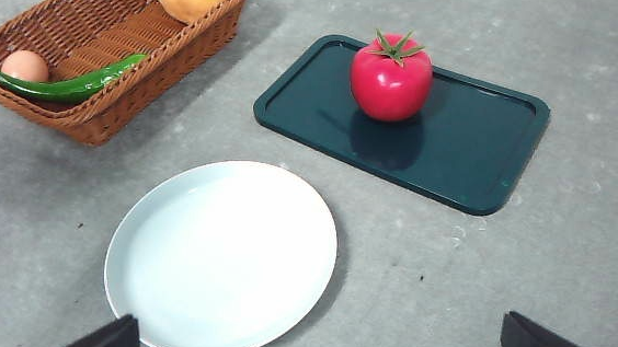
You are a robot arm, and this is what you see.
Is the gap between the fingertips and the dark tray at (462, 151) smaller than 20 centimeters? nope
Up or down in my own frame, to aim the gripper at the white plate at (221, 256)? down
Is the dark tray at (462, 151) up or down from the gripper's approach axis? down
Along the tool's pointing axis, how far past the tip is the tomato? 35.5 centimeters
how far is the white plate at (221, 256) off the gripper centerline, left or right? 8.1 centimeters to the left
